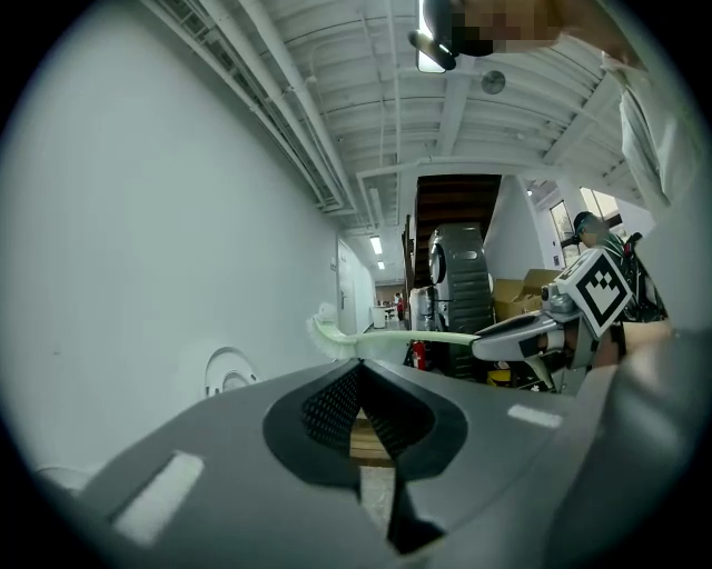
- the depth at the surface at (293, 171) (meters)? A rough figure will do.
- Estimated at 1.4 metres.
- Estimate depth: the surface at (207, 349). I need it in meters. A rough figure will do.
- Depth: 0.6 metres.
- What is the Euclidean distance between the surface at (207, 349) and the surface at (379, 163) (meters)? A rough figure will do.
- Approximately 2.1 metres.
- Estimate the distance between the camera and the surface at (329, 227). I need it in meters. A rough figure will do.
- Somewhere near 2.4 metres.
